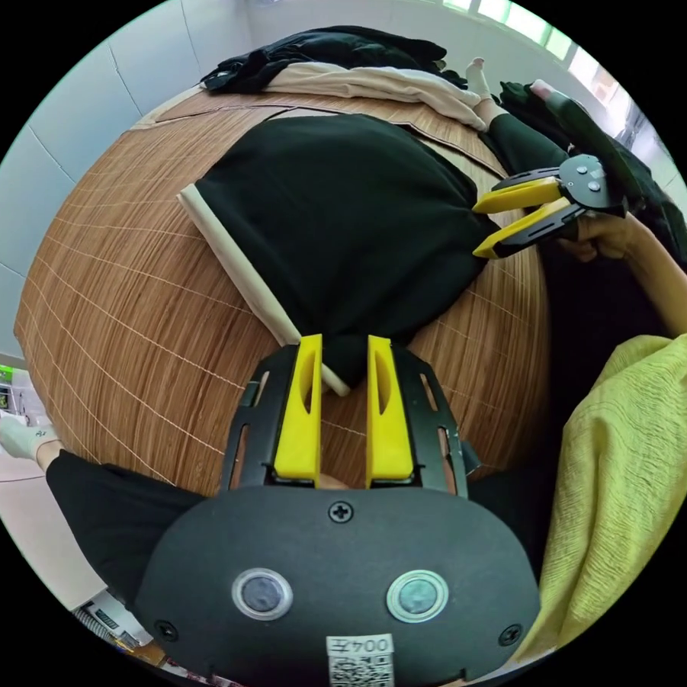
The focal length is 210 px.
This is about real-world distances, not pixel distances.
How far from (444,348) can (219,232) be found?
259 mm

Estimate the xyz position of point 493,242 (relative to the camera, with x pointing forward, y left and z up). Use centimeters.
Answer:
(18.1, -16.0, 10.8)

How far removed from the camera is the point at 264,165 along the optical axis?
0.578 feet

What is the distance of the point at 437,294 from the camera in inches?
8.06

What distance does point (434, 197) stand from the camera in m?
0.209

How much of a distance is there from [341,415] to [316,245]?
0.530 feet

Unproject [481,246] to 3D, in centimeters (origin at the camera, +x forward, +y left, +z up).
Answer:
(20.3, -15.9, 11.1)

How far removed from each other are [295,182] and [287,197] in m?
0.021

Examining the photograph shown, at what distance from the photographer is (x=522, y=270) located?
0.251 m

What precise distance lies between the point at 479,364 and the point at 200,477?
13.50 inches

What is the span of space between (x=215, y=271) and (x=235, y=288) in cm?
3.9

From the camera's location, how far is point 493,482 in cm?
19.3

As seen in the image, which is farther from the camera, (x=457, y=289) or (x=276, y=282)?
(x=457, y=289)

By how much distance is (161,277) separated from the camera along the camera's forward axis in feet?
0.680

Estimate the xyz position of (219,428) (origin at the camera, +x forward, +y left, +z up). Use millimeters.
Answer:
(188, 126, -87)

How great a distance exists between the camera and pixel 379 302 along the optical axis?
19.2 cm

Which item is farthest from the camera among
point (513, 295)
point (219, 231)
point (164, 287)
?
point (513, 295)

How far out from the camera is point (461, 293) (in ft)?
0.727

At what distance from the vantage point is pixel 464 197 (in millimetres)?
223

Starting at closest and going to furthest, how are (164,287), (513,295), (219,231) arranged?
(219,231), (164,287), (513,295)

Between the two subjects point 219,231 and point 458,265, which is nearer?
point 219,231

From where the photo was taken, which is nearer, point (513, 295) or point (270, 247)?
point (270, 247)

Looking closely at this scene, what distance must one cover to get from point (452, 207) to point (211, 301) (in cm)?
30.2
